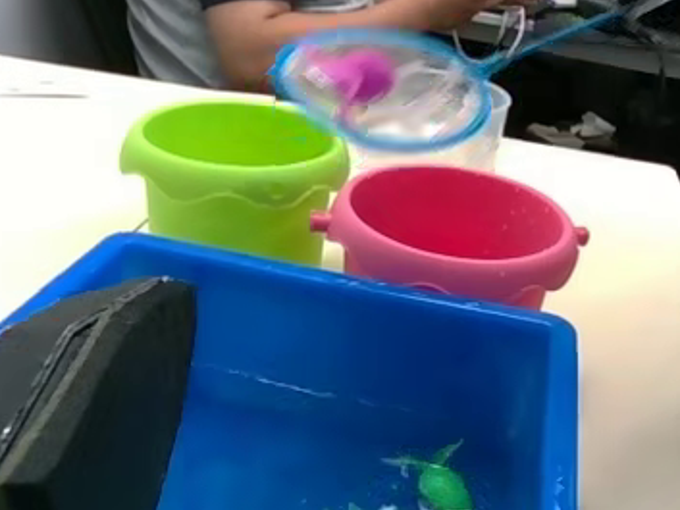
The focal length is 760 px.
* **distance from camera to the surface at (79, 331):** 0.074 meters
* **additional distance the surface at (137, 72) beyond the surface at (372, 220):** 0.604 meters
* **farther one between the surface at (646, 0) and the surface at (523, 153):** The surface at (523, 153)
